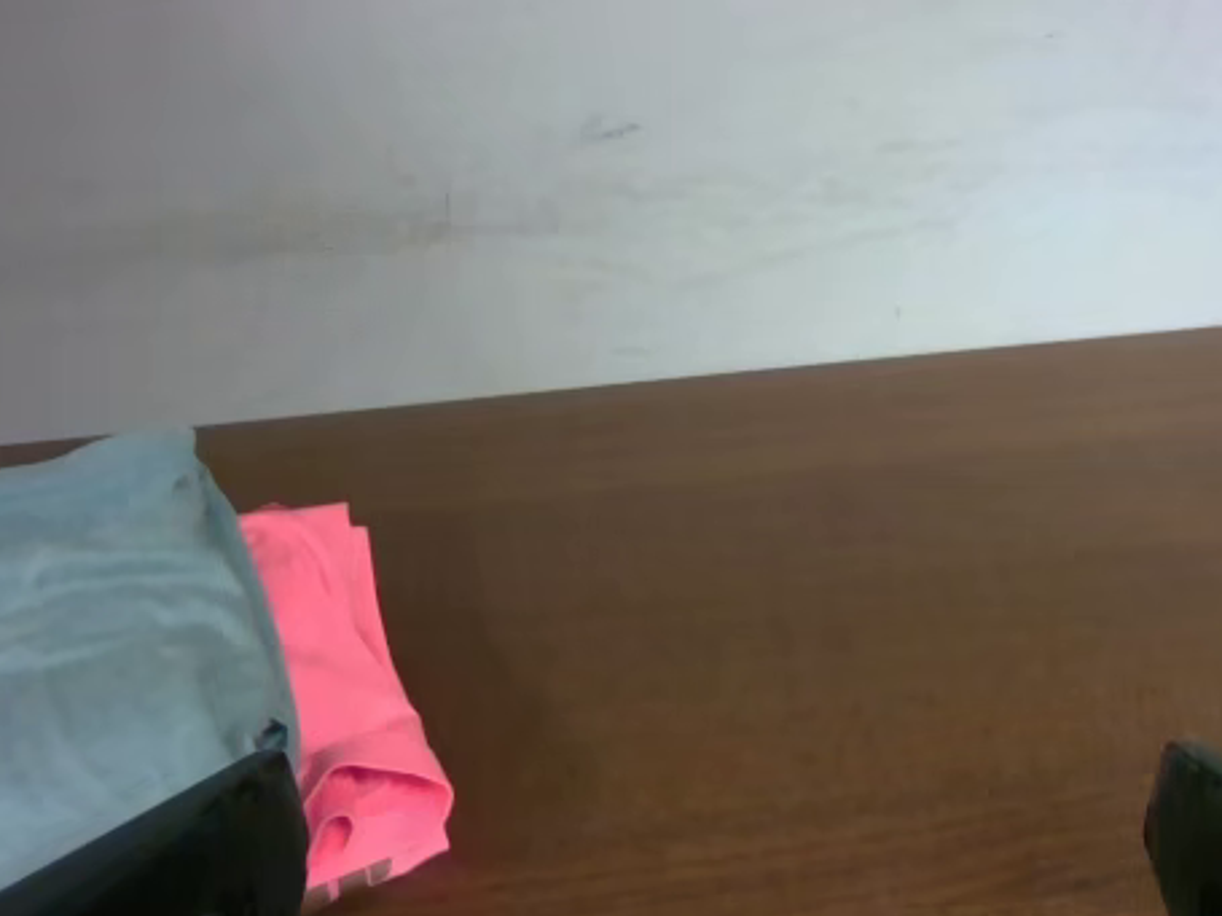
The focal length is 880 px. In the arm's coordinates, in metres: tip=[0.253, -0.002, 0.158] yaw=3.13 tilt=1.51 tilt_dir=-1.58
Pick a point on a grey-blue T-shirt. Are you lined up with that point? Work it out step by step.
Grey-blue T-shirt: at (30, 672)
Spot straight below the gripper: below the picture
Offset right in the picture ≈ -0.203 m
Offset up in the picture ≈ 0.117 m
Picture right, in the arm's axes = (cos(yaw), sin(yaw)) = (cos(3.13), sin(3.13)) = (-1.000, 0.012)
Picture up, in the arm's axes = (-sin(yaw), cos(yaw)) = (-0.012, -1.000)
Move = offset right × picture right + offset up × picture up = -0.203 × (-1.000, 0.012) + 0.117 × (-0.012, -1.000) = (0.202, -0.119) m
Target = tip + move = (0.253, -0.002) + (0.202, -0.119) = (0.455, -0.121) m
Distance to move = √(0.202² + (-0.119)²) = 0.234 m
Lined up (within 0.02 m)? 0.234 ≥ 0.02, so no
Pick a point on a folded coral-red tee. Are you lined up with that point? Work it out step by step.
Folded coral-red tee: at (339, 699)
Spot straight below the gripper: below the picture
Offset right in the picture ≈ -0.146 m
Offset up in the picture ≈ 0.155 m
Picture right, in the arm's axes = (cos(yaw), sin(yaw)) = (cos(3.13), sin(3.13)) = (-1.000, 0.012)
Picture up, in the arm's axes = (-sin(yaw), cos(yaw)) = (-0.012, -1.000)
Move = offset right × picture right + offset up × picture up = -0.146 × (-1.000, 0.012) + 0.155 × (-0.012, -1.000) = (0.144, -0.157) m
Target = tip + move = (0.253, -0.002) + (0.144, -0.157) = (0.397, -0.159) m
Distance to move = √(0.144² + (-0.157)²) = 0.213 m
Lined up (within 0.02 m)? 0.213 ≥ 0.02, so no
